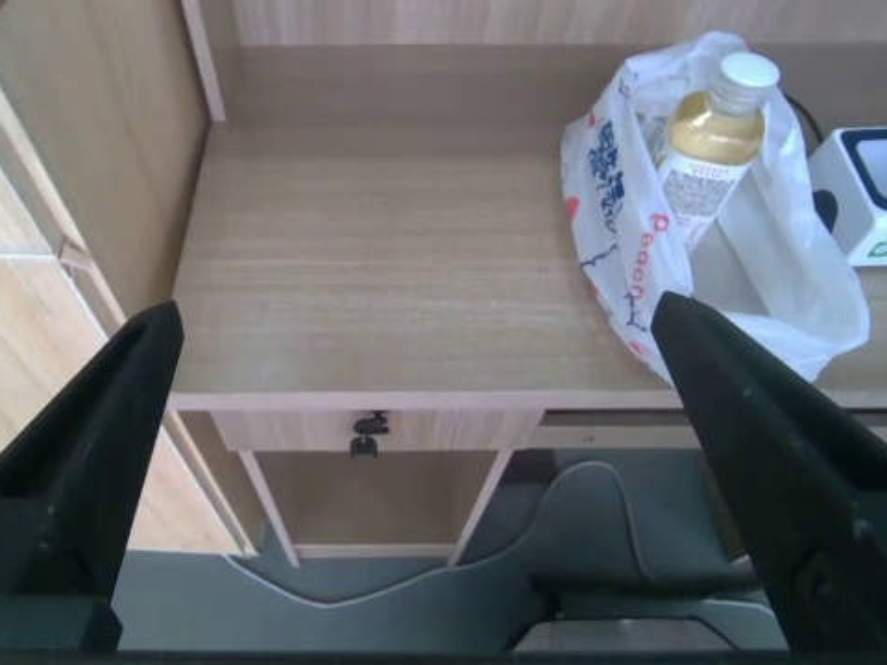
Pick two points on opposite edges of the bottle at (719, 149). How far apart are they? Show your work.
Actual size ≈ 6.2 cm
Edges: (670, 116), (747, 167)
Apparent size = √((747 − 670)² + (167 − 116)²) = 92 px
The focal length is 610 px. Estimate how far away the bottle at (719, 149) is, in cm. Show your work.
Depth = focal length × actual size / apparent size = 610 × 6.2 / 92 = 41.1 cm
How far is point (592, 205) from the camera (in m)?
0.49
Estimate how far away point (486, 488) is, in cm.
71.9
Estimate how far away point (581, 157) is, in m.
0.53
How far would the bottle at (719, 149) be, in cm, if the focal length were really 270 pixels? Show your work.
Depth = focal length × actual size / apparent size = 270 × 6.2 / 92 = 18.2 cm
